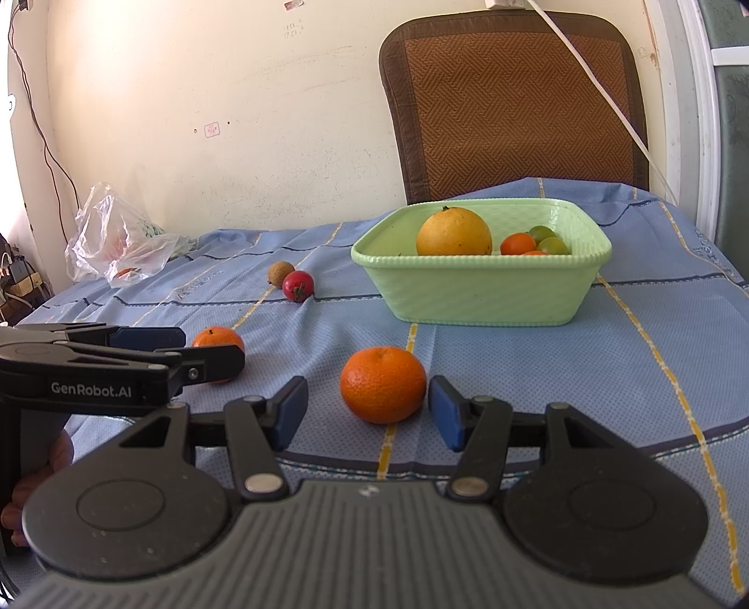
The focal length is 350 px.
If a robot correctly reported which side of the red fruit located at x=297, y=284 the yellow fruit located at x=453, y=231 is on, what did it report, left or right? right
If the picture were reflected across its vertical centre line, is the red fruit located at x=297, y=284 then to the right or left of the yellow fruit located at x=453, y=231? right
